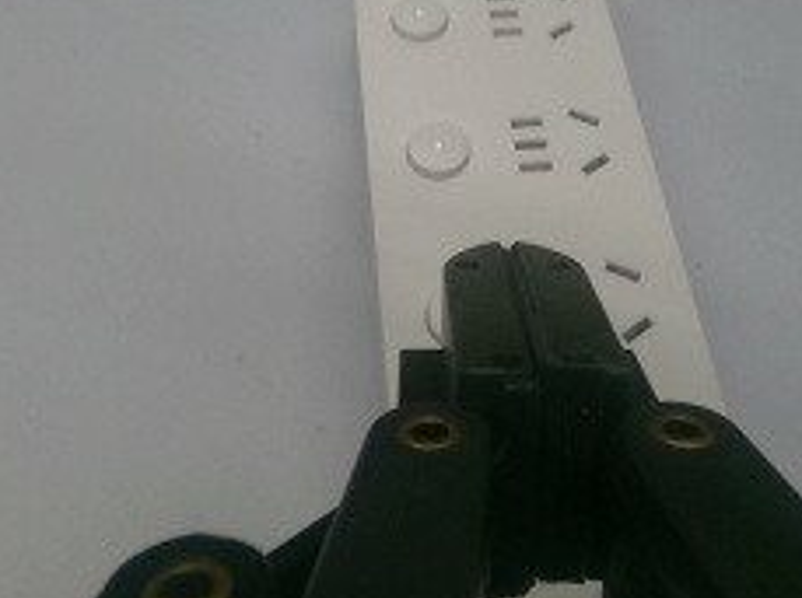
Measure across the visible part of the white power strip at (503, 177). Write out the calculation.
Physical span ≈ 6.8 cm
Edge pixels: (372, 189), (651, 165)
Apparent span = √((651 − 372)² + (189 − 165)²) = 280 px
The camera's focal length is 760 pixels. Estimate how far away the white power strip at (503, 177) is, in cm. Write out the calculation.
Distance from the camera = focal length × physical span / apparent span = 760 × 6.8 / 280 = 18.5 cm
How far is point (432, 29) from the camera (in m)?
0.202
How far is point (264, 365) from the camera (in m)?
0.189
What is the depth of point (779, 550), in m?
0.055
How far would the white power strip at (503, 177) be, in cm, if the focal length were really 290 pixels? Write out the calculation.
Distance from the camera = focal length × physical span / apparent span = 290 × 6.8 / 280 = 7.0 cm
